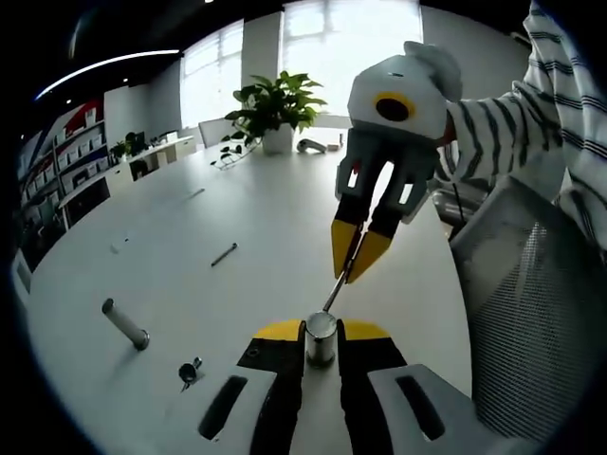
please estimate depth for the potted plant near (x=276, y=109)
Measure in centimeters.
64.5 cm

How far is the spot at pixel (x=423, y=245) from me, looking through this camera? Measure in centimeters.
28.6 cm

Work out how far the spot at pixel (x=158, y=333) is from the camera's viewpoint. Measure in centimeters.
14.7 cm

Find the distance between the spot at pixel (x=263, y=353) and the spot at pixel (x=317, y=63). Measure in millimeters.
2730 mm

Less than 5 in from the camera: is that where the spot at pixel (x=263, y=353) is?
yes

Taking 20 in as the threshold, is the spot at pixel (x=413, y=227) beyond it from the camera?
no

